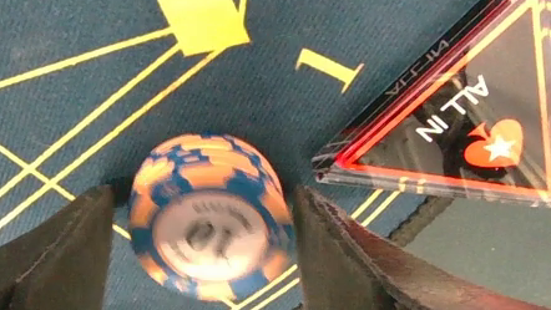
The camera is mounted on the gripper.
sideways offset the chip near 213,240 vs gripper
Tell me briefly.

Around 0.3 cm to the right.

